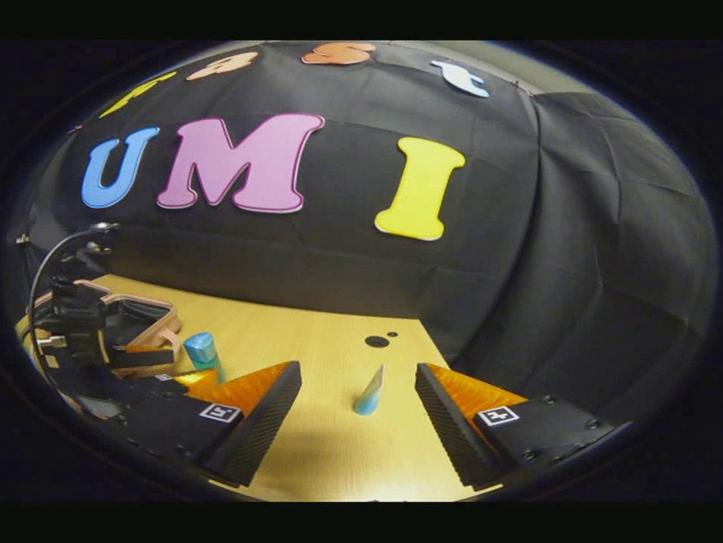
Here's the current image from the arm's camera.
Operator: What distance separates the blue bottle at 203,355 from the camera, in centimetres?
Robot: Depth: 21.3 centimetres.
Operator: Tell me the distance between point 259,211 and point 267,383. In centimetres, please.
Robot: That's roughly 44.2 centimetres.
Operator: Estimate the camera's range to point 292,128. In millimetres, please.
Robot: Estimated at 366 millimetres.
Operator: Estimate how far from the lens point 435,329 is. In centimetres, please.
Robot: It's 67.7 centimetres away.
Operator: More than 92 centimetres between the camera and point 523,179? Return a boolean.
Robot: False
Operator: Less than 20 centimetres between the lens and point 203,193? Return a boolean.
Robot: False
